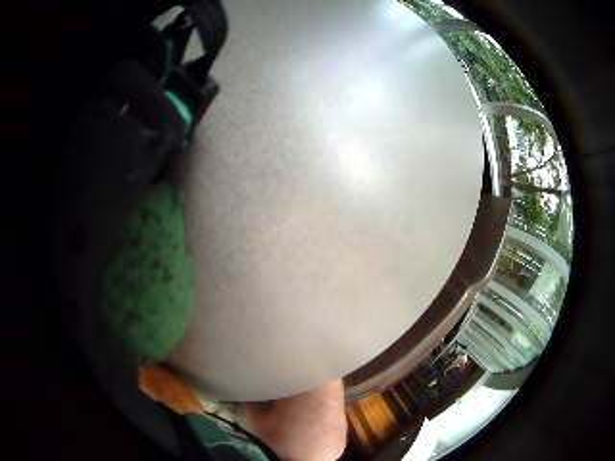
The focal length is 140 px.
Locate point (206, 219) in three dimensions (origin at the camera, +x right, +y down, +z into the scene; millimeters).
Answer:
(-55, -1, 65)

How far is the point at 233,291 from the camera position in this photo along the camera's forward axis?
0.068 m

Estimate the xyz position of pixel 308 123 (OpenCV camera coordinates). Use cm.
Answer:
(-0.2, -4.4, 5.7)

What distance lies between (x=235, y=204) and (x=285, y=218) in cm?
2.5

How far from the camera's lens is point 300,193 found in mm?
62

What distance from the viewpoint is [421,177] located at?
0.060 m

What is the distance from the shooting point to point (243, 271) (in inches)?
2.63

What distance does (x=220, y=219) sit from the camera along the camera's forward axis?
2.55 inches

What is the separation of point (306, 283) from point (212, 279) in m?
0.053

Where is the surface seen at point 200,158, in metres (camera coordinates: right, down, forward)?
(-0.063, -0.036, 0.064)

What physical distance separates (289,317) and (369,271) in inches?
1.98

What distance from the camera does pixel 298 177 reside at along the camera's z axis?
61mm

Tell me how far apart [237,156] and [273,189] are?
1.09 inches

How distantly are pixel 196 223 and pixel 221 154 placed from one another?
39 mm

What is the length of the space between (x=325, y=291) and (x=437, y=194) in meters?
0.079

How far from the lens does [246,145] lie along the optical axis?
0.062 metres

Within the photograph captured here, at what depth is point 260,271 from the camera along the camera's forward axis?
6.5 centimetres

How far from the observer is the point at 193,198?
64 millimetres

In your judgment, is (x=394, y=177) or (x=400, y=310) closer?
(x=394, y=177)
